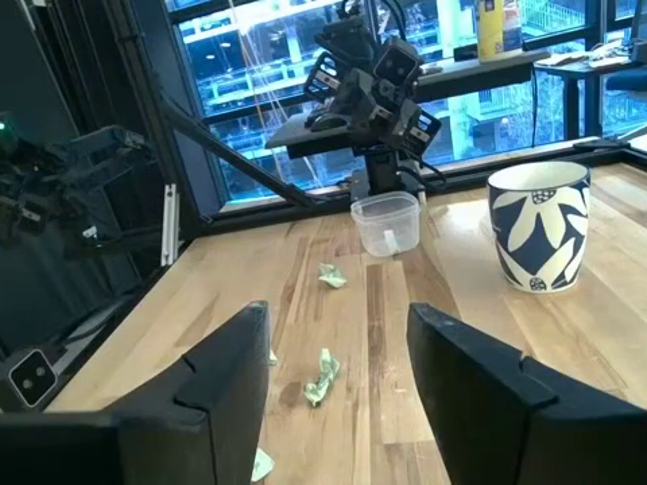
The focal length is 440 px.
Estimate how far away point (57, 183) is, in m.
0.689
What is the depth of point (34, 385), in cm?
40.5
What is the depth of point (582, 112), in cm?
189.6
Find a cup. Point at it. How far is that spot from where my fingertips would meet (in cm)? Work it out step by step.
Where the fingertips would meet: at (341, 319), depth ≈ 10.9 cm
Cup: at (539, 190), depth ≈ 36.6 cm
Forward = object depth - fingertip depth = 36.6 - 10.9 = 25.7 cm
Right of the fingertips ≈ 19.2 cm
Down from the fingertips ≈ -6.4 cm
Straight-line distance = √(forward² + right² + down²) = √(25.7² + 19.2² + (-6.4)²) = 32.7 cm
